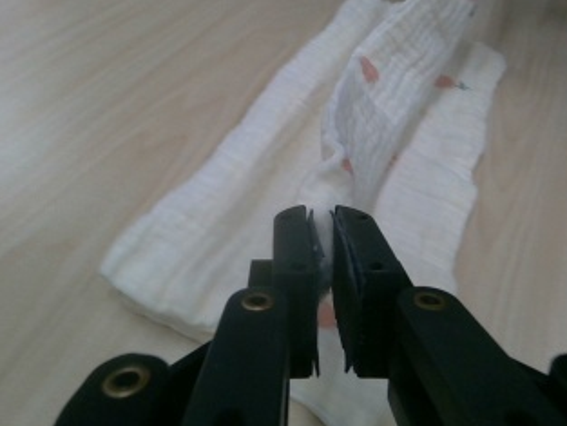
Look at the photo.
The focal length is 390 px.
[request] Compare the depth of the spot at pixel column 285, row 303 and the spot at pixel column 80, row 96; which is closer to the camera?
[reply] the spot at pixel column 285, row 303
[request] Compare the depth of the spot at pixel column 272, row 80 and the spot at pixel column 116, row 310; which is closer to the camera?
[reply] the spot at pixel column 116, row 310
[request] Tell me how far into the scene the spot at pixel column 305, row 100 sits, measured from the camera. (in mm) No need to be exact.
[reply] 245 mm
